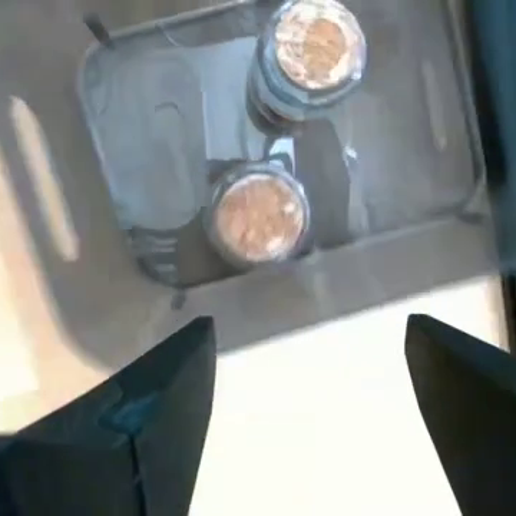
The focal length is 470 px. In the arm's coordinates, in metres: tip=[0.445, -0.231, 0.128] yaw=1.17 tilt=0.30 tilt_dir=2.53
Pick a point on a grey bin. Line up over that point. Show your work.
Grey bin: pixel (141, 245)
Going straight down, the gripper lands at: (276, 281)
Gap right in the picture ≈ -0.066 m
Gap up in the picture ≈ 0.018 m
Picture right, in the arm's axes = (cos(yaw), sin(yaw)) = (cos(1.17), sin(1.17)) = (0.390, 0.921)
Picture up, in the arm's axes = (-sin(yaw), cos(yaw)) = (-0.921, 0.390)
Move = gap right × picture right + gap up × picture up = -0.066 × (0.390, 0.921) + 0.018 × (-0.921, 0.390) = (-0.042, -0.054) m
Target = tip + move = (0.445, -0.231) + (-0.042, -0.054) = (0.403, -0.285) m
Distance to move = √((-0.042)² + (-0.054)²) = 0.068 m
Lined up before moving (within 0.02 m)? 0.068 ≥ 0.02, so no
